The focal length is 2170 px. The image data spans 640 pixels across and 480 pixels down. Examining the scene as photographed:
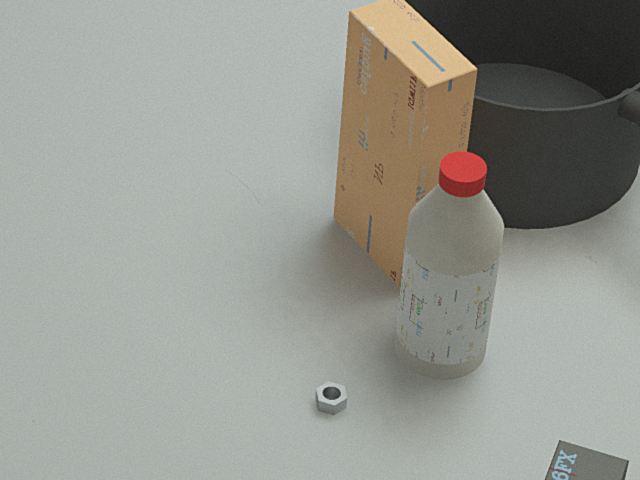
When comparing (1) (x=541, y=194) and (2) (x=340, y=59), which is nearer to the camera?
(1) (x=541, y=194)

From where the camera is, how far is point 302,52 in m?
1.730

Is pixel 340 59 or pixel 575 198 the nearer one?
pixel 575 198

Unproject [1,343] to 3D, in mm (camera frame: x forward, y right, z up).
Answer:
(1477, -217, -71)

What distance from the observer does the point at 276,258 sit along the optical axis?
5.096ft

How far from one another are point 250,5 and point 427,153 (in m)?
0.375

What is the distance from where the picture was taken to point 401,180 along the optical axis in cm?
147.8

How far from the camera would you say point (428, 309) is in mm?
1433

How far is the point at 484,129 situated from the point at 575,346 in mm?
166

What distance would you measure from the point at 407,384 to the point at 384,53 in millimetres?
225

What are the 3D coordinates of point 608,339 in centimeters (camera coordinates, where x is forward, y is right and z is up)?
(151.0, 20.1, -6.9)

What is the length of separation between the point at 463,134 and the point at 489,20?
264 millimetres

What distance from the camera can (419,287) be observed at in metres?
1.426

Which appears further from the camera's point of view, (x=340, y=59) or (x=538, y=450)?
(x=340, y=59)

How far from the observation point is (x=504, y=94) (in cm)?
169.7

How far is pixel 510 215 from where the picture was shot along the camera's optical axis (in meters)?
1.581

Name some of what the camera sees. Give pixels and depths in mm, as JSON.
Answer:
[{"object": "bottle", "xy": [449, 273], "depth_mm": 1406}, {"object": "nut", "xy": [331, 392], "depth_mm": 1454}]

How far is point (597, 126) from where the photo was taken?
60.34 inches
